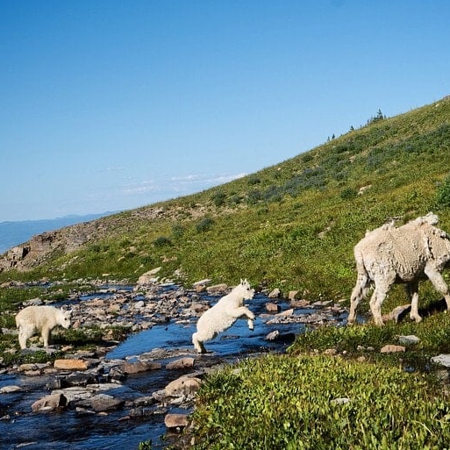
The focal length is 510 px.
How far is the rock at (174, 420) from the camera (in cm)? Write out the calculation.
Edges: (164, 421), (188, 421)
Actual size ≈ 41.4 cm
Apparent size = 188 - 164 = 24 px
Depth = focal length · actual size / apparent size = 510 · 41.4 / 24 = 879.8 cm
